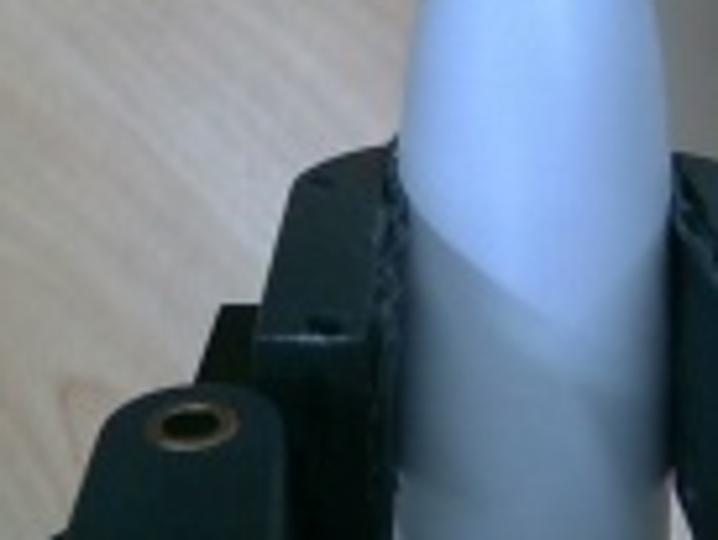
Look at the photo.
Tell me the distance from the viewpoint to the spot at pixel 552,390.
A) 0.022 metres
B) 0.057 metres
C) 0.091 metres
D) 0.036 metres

C

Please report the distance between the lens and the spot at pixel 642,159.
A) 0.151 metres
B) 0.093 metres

B

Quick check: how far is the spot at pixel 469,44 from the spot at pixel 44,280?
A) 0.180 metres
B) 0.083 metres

A

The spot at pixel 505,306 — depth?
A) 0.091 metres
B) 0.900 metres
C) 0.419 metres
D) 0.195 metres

A

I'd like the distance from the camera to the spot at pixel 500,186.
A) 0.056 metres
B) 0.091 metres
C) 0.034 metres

B

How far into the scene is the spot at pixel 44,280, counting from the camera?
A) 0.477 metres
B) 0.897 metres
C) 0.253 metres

C

